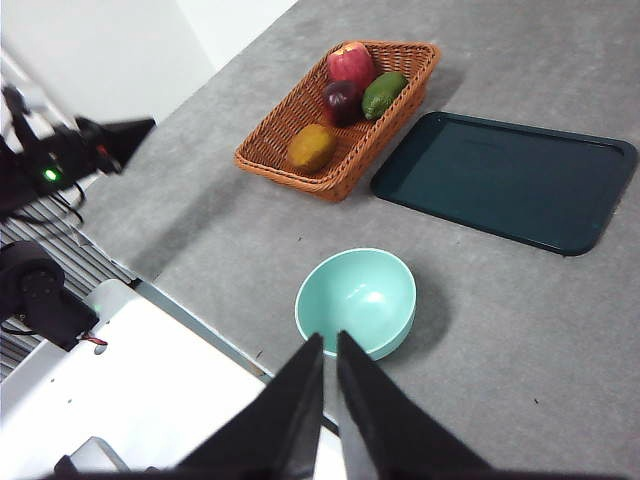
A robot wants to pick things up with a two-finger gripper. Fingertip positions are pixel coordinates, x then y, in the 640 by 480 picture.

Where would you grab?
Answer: [[370, 308], [405, 259]]

